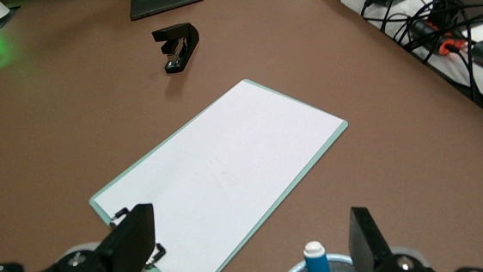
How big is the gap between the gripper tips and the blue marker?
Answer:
about 9.4cm
